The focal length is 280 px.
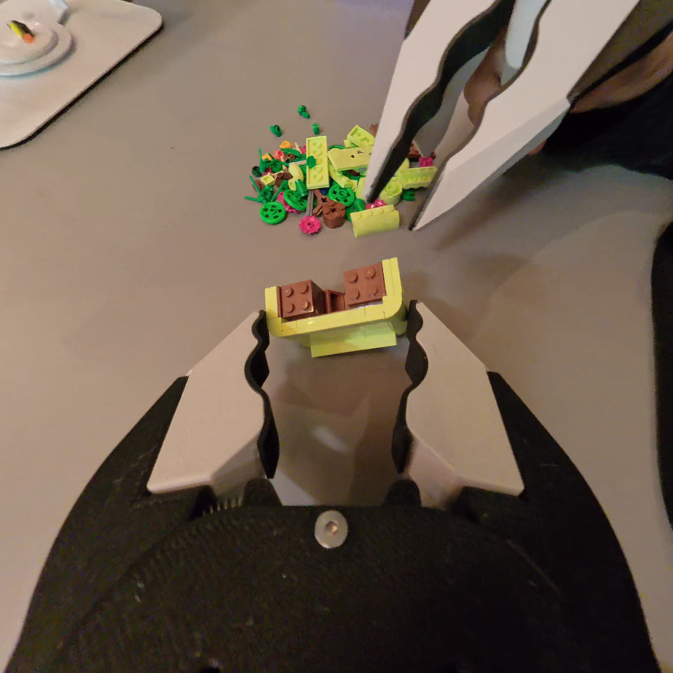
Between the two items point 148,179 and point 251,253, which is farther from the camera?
point 148,179

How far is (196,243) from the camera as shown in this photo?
0.643 feet

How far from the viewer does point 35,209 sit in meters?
0.203

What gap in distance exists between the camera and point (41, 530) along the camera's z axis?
0.440 feet

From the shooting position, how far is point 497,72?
0.493ft

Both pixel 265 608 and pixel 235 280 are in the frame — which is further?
pixel 235 280

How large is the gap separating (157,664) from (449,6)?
0.201 m

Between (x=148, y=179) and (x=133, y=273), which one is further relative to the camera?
(x=148, y=179)

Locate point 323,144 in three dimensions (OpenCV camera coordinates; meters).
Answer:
(-0.010, -0.145, 0.214)

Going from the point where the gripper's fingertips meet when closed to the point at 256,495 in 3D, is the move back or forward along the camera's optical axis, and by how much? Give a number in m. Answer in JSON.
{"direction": "back", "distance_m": 0.095}

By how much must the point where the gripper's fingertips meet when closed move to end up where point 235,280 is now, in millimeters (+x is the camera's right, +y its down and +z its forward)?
(-66, -22, 33)

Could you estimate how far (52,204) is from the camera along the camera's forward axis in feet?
0.673

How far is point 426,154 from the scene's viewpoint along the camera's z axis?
16.5 centimetres

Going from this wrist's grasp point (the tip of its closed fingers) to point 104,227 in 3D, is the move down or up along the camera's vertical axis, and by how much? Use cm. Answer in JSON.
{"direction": "up", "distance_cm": 6.2}

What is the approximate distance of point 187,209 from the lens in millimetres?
206

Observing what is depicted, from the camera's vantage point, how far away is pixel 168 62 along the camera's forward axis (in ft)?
0.882

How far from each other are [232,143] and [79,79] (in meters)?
0.160

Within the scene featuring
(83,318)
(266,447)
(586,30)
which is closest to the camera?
(266,447)

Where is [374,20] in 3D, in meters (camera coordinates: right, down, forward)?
(0.041, -0.339, 0.303)

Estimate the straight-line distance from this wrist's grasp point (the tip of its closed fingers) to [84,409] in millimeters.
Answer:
148

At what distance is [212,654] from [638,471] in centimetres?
21.0

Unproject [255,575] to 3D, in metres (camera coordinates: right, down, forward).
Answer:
(-0.013, 0.038, 0.045)

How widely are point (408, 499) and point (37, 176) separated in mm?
326

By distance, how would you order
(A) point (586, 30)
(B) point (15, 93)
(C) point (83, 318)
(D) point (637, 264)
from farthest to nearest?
1. (B) point (15, 93)
2. (D) point (637, 264)
3. (C) point (83, 318)
4. (A) point (586, 30)

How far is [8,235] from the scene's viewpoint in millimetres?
194

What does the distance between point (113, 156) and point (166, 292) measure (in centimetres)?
13.8

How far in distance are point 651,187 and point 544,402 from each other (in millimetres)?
211
